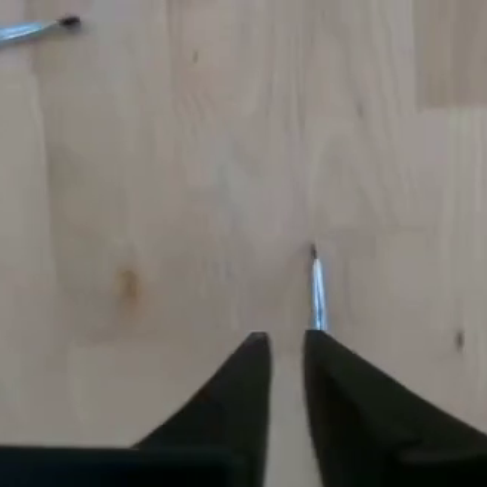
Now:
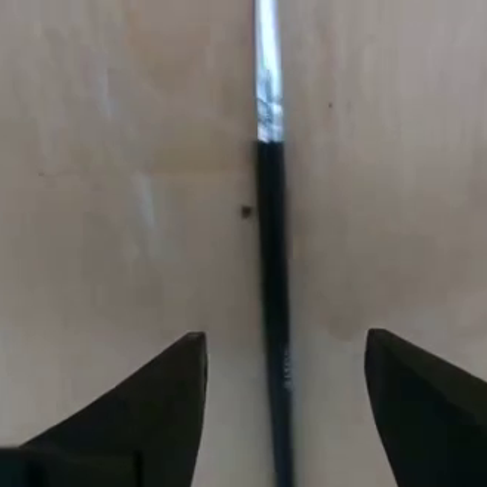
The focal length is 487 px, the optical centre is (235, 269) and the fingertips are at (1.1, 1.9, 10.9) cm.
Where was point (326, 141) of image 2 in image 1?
[350, 330]
